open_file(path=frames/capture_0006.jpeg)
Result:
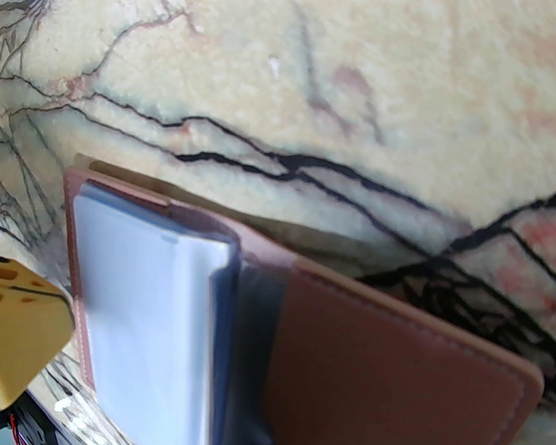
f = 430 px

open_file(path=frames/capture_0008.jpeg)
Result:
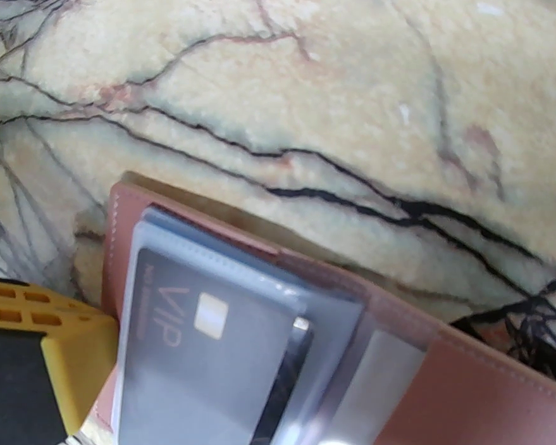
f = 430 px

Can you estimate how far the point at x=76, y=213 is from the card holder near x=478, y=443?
0.147 metres.

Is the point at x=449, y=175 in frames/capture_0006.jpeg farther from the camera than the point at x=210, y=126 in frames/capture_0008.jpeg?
No.

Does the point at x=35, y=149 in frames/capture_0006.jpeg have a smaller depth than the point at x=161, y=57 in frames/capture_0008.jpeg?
No.

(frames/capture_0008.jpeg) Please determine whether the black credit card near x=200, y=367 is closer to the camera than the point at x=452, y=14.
No.

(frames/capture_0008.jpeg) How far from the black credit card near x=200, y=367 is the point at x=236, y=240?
0.037 metres.

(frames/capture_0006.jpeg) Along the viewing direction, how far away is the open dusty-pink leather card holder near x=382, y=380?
0.082 metres.

